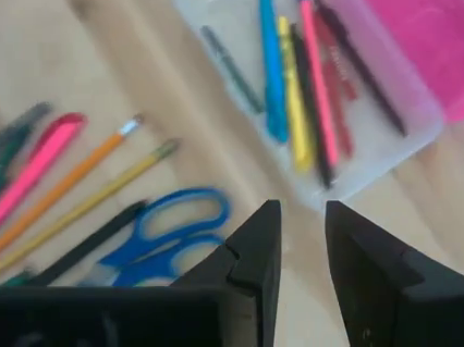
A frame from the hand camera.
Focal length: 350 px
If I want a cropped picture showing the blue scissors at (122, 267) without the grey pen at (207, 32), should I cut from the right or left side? right
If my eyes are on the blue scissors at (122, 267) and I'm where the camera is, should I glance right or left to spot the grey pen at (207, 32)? right
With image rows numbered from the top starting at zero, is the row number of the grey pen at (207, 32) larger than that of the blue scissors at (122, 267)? no
